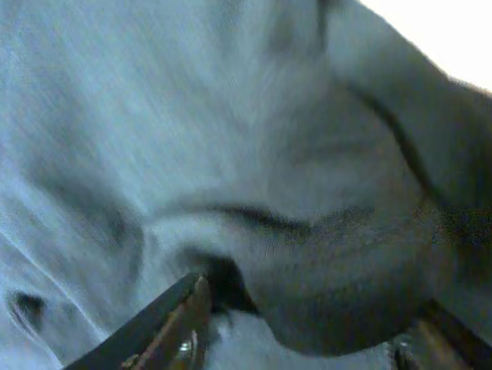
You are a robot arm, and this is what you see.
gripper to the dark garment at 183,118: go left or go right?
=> Confirmed: left.
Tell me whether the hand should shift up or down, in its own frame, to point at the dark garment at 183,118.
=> Shift up.
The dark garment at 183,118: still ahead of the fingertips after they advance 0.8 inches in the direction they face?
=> yes
